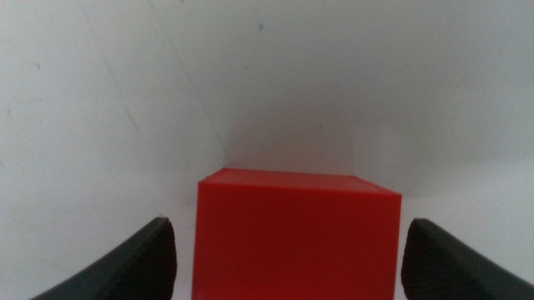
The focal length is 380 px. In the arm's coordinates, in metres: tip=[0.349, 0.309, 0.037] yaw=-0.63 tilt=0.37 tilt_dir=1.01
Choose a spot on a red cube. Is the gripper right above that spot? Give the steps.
Red cube: at (297, 237)
Going straight down, the gripper lands at: (288, 249)
Offset right in the picture ~ 0.003 m
Offset up in the picture ~ 0.008 m
Picture right, in the arm's axes = (cos(yaw), sin(yaw)) = (cos(-0.63), sin(-0.63)) = (0.808, -0.589)
Picture up, in the arm's axes = (-sin(yaw), cos(yaw)) = (0.589, 0.808)
Move = offset right * picture right + offset up * picture up = 0.003 * (0.808, -0.589) + 0.008 * (0.589, 0.808) = (0.007, 0.005) m
Goal = tip + move = (0.349, 0.309) + (0.007, 0.005) = (0.356, 0.314) m
Length of the move = sqrt(0.007**2 + 0.005**2) = 0.009 m
Lined up (within 0.02 m)? 0.009 < 0.02, so yes
